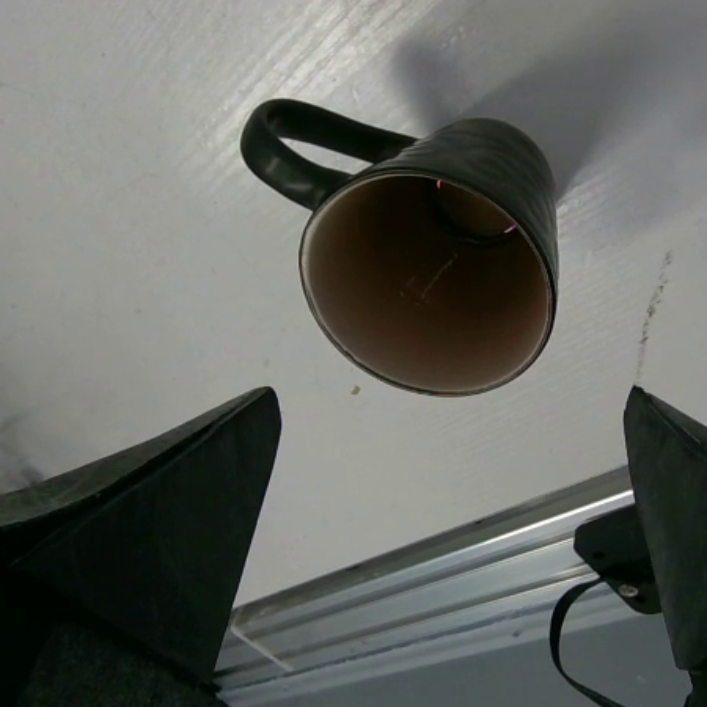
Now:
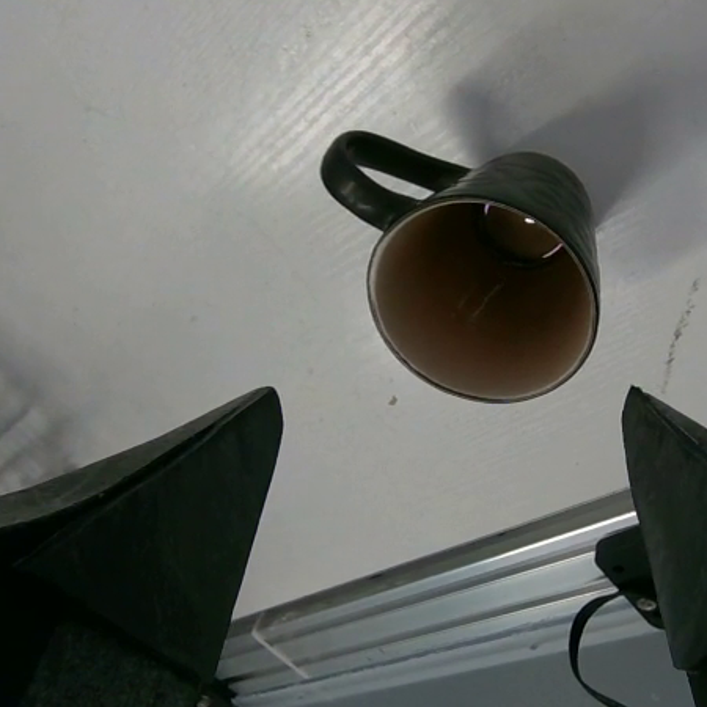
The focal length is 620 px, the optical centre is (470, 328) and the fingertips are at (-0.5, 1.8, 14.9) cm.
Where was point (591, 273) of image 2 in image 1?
[546, 253]
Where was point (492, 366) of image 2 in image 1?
[445, 357]
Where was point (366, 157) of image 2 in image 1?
[294, 129]
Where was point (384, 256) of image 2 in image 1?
[315, 239]
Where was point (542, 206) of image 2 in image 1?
[490, 178]
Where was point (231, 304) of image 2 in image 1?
[177, 293]
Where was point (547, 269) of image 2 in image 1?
[505, 246]
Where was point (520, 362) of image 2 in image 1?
[476, 351]
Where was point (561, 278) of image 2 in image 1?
[520, 257]
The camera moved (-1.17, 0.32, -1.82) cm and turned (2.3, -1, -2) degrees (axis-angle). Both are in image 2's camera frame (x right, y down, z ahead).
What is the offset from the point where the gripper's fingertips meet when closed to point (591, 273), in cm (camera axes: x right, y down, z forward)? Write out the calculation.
In image 1: (546, 253)
Lens distortion: small
Without the rotation = (546, 253) rotated by (-2.3, 1, 2) degrees = (559, 281)
Shift in x = 559 − 591 = -32 px
Pixels from centre = 559 − 470 = 89 px
Depth = (focal length × move right − pixels from centre × move ahead) ÷ shift = (620 × (-1.17) − 89 × (-1.82)) ÷ (-32) = (-725.4 − (-161.98)) ÷ (-32) = -563.42 ÷ (-32) = 17.6 cm
Right of the camera = (x − centre x) × depth ÷ focal length = (591 − 470) × 17.6 ÷ 620 = 3.4 cm
Down from the camera = (y − centre y) × depth ÷ focal length = (273 − 328) × 17.6 ÷ 620 = -1.6 cm
Offset = (right, down, depth) − fingertips = (3.4, -1.6, 17.6) − (-0.5, 1.8, 14.9) = (3.9, -3.4, 2.7) cm
Between the fingers? no
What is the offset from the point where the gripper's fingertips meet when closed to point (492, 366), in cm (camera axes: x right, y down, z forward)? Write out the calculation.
In image 1: (445, 357)
Lens distortion: small
Without the rotation = (445, 357) rotated by (-2.3, 1, 2) degrees = (454, 381)
Shift in x = 454 − 492 = -38 px
Pixels from centre = 454 − 470 = -16 px
Depth = (focal length × move right − pixels from centre × move ahead) ÷ shift = (620 × (-1.17) − (-16) × (-1.82)) ÷ (-38) = (-725.4 − 29.12) ÷ (-38) = -754.52 ÷ (-38) = 19.9 cm
Right of the camera = (x − centre x) × depth ÷ focal length = (492 − 470) × 19.9 ÷ 620 = 0.7 cm
Down from the camera = (y − centre y) × depth ÷ focal length = (366 − 328) × 19.9 ÷ 620 = 1.2 cm
Offset = (right, down, depth) − fingertips = (0.7, 1.2, 19.9) − (-0.5, 1.8, 14.9) = (1.2, -0.6, 5.0) cm
Between the fingers? no
